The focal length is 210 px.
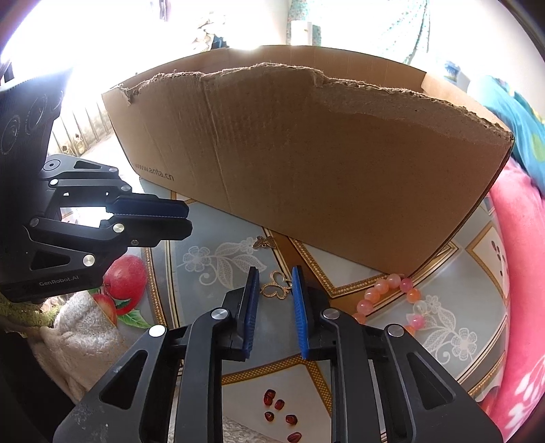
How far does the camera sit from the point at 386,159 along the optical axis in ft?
0.244

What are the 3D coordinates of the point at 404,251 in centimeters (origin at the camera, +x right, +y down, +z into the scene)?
(7.4, 1.5, 10.6)

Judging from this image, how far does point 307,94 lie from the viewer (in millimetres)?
68

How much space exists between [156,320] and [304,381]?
9.9 cm

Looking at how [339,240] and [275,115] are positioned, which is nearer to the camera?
[275,115]

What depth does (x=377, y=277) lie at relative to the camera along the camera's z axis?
12.9 centimetres

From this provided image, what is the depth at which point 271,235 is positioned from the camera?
0.152m

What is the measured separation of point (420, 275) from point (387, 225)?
0.061 m

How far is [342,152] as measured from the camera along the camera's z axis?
8.2 cm

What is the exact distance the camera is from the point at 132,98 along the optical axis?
4.20 inches

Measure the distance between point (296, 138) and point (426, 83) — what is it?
21.5cm

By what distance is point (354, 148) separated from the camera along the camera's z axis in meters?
0.078

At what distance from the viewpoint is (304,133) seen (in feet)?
0.273

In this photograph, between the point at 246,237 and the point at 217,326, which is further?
the point at 246,237

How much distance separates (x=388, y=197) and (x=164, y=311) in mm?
147

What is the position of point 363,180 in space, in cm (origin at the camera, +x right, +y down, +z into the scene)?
(3.9, -2.0, 8.7)

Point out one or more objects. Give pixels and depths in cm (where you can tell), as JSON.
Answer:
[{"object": "gold butterfly charm", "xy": [277, 288], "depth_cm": 12.7}, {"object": "pink bead bracelet", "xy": [391, 296]}, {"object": "patterned tabletop", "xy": [199, 288], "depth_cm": 12.7}]

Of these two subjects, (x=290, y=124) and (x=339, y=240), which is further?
(x=339, y=240)
